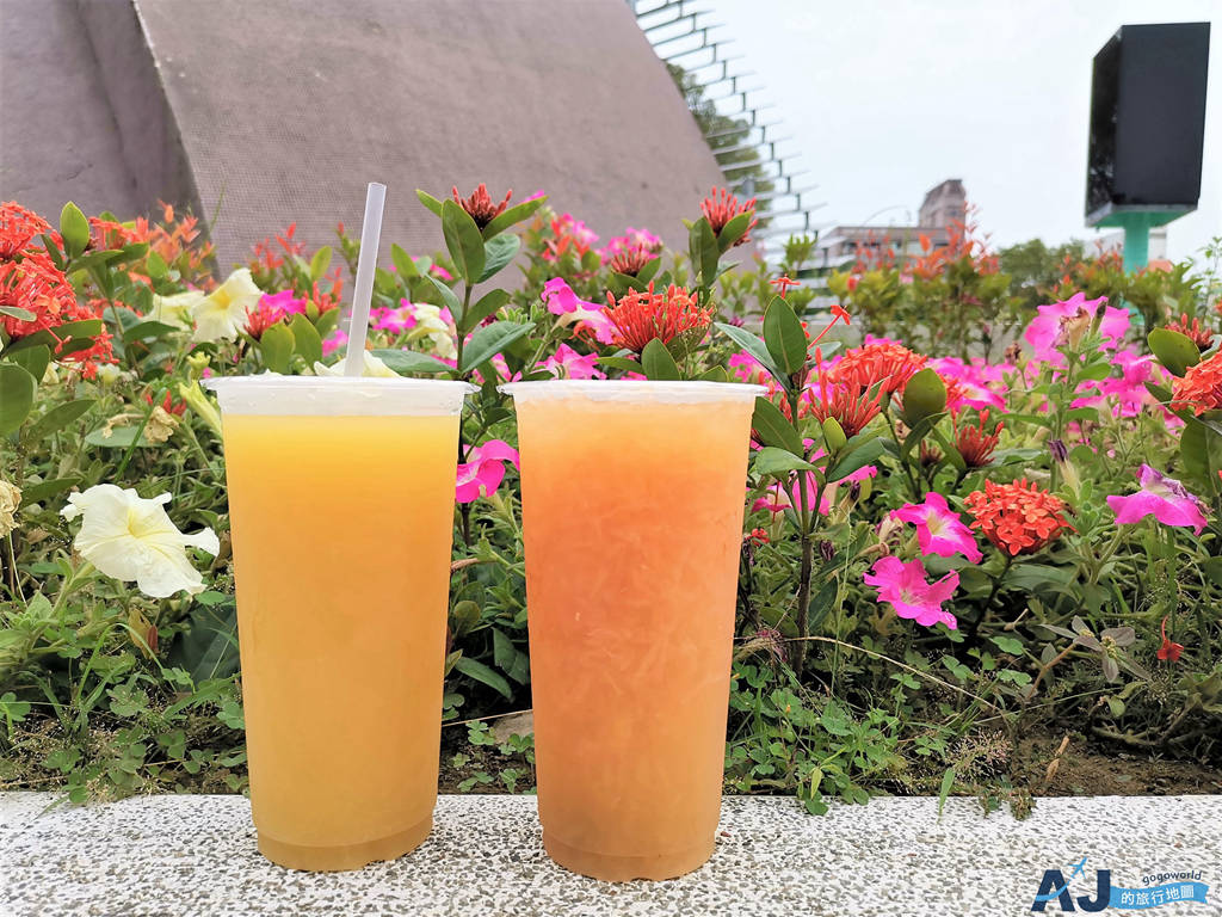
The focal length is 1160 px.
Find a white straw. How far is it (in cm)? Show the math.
Pixel: (365, 278)
Edge pixels: (351, 374), (377, 184)
Size in the image = √((377 − 351)² + (374 − 184)²) = 192 px
Real size ≈ 7.2 cm
Depth = focal length × real size ÷ size in the image = 1160 × 7.2 ÷ 192 = 43.5 cm
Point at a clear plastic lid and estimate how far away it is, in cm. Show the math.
Pixel: (338, 395)
Edge pixels: (203, 383), (474, 391)
Size in the image = √((474 − 203)² + (391 − 383)²) = 271 px
Real size ≈ 9.8 cm
Depth = focal length × real size ÷ size in the image = 1160 × 9.8 ÷ 271 = 41.9 cm
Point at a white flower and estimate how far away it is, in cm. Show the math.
Pixel: (137, 541)
Edge pixels: (68, 500), (203, 580)
Size in the image = √((203 − 68)² + (580 − 500)²) = 157 px
Real size ≈ 6.6 cm
Depth = focal length × real size ÷ size in the image = 1160 × 6.6 ÷ 157 = 48.8 cm
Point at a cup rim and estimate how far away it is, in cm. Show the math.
Pixel: (633, 389)
Edge pixels: (497, 387), (765, 392)
Size in the image = √((765 − 497)² + (392 − 387)²) = 268 px
Real size ≈ 9.6 cm
Depth = focal length × real size ÷ size in the image = 1160 × 9.6 ÷ 268 = 41.6 cm
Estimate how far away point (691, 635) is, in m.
0.43
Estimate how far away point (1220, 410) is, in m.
0.53
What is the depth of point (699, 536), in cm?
42.5
